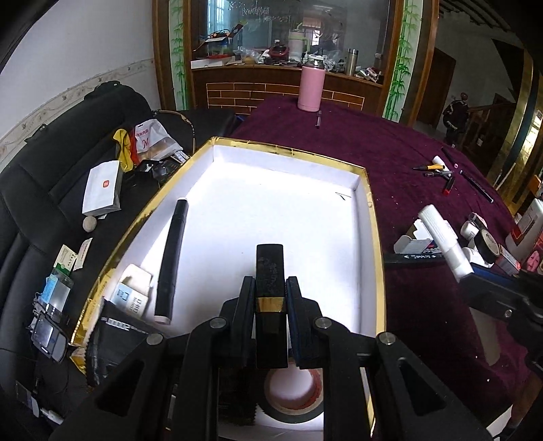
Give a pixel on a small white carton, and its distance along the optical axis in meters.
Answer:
(132,292), 0.146 meters

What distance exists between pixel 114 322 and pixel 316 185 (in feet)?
0.933

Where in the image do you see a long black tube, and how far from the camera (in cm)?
(171, 258), 18.1 cm

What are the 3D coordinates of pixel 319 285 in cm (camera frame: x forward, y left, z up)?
(19.2, -4.7, -5.5)

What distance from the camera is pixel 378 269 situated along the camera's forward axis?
16.6cm

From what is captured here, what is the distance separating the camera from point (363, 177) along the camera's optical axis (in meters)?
0.255

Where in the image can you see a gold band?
(270, 305)

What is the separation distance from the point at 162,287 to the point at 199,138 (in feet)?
3.296

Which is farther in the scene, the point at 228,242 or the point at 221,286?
the point at 228,242

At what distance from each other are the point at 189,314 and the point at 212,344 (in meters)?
0.111

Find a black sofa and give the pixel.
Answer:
(43, 190)

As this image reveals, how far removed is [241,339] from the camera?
0.238ft

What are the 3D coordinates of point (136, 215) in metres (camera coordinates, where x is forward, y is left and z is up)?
(0.683, 0.517, 0.047)

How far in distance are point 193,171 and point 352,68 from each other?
49.70 inches

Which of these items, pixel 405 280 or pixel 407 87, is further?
pixel 407 87

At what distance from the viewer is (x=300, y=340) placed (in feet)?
0.236

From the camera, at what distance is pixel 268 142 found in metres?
0.375

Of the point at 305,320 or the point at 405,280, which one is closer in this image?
the point at 305,320

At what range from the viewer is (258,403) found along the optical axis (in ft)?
0.343

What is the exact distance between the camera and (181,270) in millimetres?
187

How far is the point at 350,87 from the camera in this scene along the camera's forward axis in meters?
0.955
